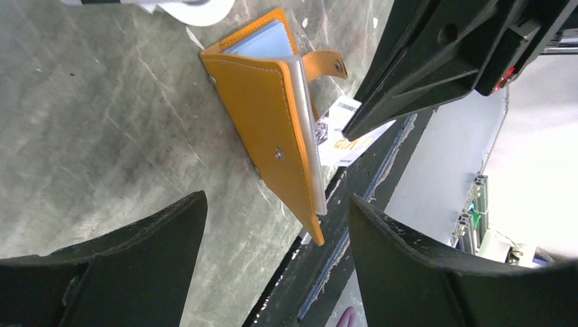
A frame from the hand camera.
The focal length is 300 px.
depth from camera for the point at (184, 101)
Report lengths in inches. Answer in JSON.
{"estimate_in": 7.0}
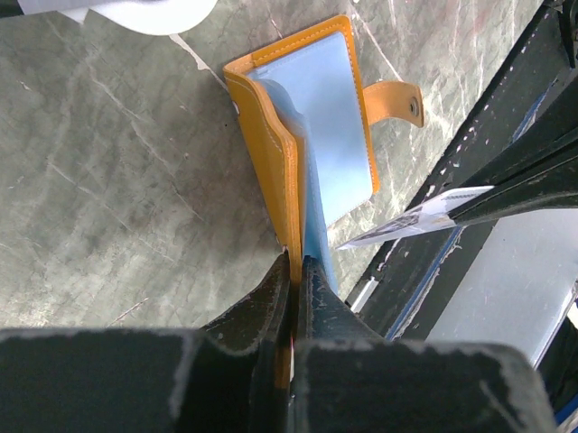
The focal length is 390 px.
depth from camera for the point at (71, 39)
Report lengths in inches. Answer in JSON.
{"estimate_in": 5.4}
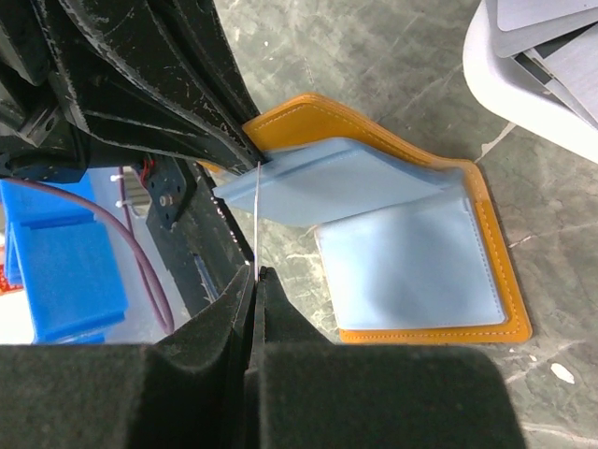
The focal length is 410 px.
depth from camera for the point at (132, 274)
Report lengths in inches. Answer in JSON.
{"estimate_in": 20.0}
